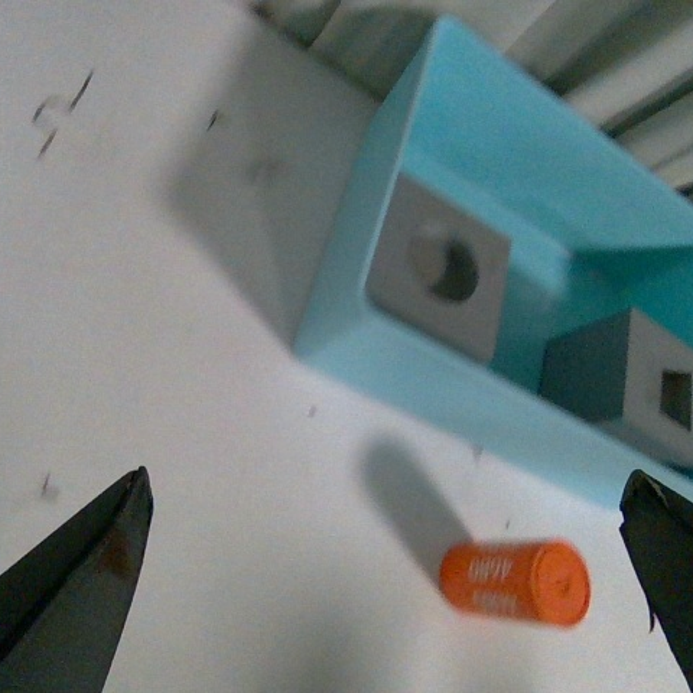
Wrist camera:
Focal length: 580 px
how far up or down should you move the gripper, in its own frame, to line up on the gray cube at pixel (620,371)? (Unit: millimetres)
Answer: down by 132
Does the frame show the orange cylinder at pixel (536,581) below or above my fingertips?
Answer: below
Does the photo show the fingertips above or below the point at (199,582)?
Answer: above
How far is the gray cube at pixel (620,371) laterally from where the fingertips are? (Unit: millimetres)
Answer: right by 191
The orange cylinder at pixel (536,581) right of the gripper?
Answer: yep
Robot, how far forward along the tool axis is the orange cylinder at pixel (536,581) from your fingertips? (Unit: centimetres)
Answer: 12.3
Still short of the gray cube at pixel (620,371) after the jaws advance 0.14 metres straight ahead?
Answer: yep
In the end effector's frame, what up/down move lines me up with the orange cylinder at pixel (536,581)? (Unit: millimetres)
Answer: down by 183
